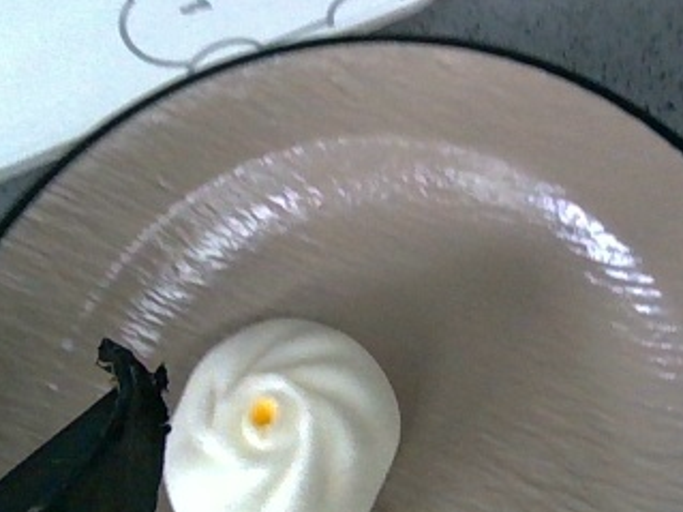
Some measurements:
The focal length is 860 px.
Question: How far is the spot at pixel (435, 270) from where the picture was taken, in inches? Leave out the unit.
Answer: 8.9

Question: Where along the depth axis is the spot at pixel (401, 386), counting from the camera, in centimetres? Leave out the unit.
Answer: 21.7

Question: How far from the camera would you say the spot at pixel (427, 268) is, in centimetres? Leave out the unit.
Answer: 22.7

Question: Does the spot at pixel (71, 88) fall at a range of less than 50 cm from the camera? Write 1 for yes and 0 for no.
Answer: 1

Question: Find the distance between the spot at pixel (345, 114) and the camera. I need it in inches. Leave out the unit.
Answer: 9.1

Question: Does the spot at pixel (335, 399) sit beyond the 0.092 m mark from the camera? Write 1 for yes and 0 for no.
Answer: 1

